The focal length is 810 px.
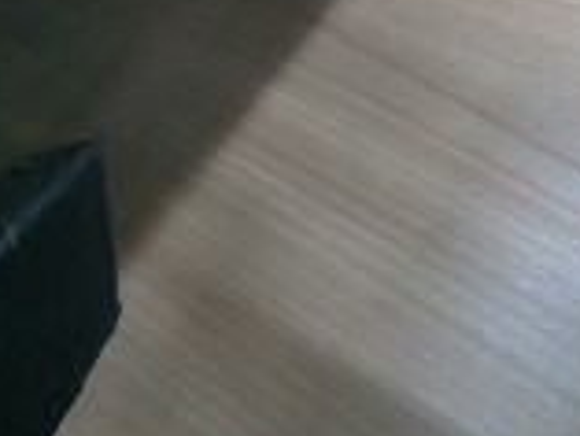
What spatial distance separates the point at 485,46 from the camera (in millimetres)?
146

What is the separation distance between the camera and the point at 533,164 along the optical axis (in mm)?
133

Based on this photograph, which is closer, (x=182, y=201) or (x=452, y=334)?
(x=452, y=334)

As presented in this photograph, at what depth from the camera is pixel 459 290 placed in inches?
4.97

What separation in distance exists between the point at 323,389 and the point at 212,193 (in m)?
0.04

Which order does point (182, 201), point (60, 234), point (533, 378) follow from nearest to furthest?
point (60, 234) < point (533, 378) < point (182, 201)

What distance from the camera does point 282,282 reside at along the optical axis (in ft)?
0.44

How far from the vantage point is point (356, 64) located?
151mm

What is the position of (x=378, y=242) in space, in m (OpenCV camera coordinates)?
(0.015, 0.004, 0.133)

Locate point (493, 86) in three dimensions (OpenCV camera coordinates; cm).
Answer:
(3.7, -2.4, 14.2)

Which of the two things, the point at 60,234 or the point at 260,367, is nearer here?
the point at 60,234

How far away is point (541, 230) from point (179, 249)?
0.06m

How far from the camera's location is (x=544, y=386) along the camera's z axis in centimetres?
11.7

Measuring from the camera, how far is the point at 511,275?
0.12m

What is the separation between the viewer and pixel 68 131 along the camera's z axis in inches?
6.20

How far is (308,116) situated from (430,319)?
4.6 centimetres

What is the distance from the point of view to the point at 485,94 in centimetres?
14.1

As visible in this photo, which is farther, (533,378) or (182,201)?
(182,201)

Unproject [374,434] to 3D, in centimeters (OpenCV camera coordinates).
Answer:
(1.3, 3.1, 12.0)

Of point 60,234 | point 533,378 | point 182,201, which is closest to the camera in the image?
point 60,234

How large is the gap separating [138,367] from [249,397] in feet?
0.06

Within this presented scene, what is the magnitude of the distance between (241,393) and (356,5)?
0.258 feet

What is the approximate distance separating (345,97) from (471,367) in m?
0.06
